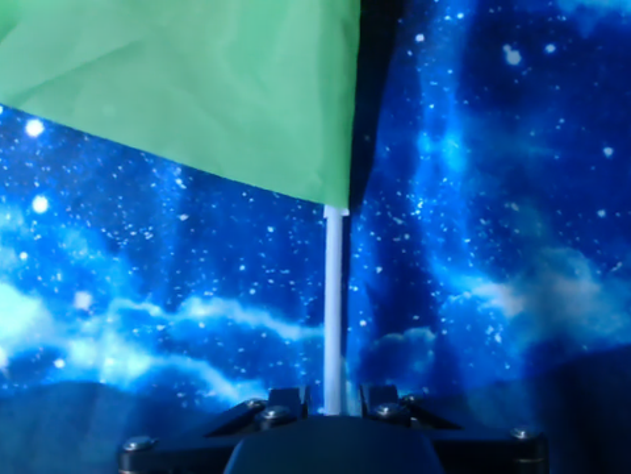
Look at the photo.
distance from camera to the cloth @ (182, 79), in metres? 0.294
From the camera, how far is the stick @ (333, 303), in metres? 0.278
Is distance camera to point (275, 308) smaller than 0.58 metres? yep
distance from camera to point (55, 316), in metres? 0.295
How much distance separates the camera from point (576, 165), in metres? 0.272
Find the distance between point (133, 362) and the camera. (Unit: metres) 0.289
Give me the depth of point (97, 292). (Unit: metres) 0.293
